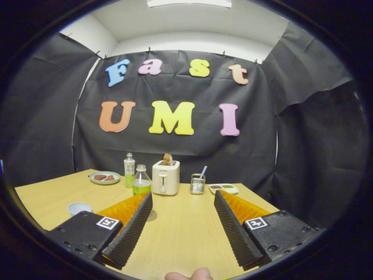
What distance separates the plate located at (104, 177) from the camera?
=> 61.6 cm
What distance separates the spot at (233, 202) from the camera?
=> 11.1 cm
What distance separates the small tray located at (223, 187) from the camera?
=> 64.3 cm
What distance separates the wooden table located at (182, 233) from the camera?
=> 26.3 cm
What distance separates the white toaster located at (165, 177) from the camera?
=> 55.5 cm
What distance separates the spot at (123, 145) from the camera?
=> 83.5 cm
